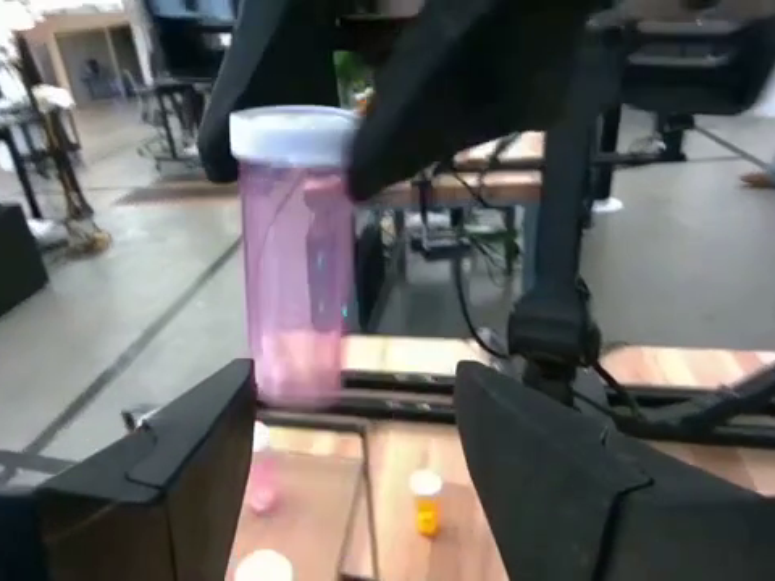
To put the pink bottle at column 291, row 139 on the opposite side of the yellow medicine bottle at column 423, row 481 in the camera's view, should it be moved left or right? right
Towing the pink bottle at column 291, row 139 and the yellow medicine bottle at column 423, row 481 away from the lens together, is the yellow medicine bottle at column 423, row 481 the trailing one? no
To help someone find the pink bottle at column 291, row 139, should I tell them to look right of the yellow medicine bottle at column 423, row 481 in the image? no
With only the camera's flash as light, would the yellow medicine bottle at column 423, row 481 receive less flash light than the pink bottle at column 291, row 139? yes
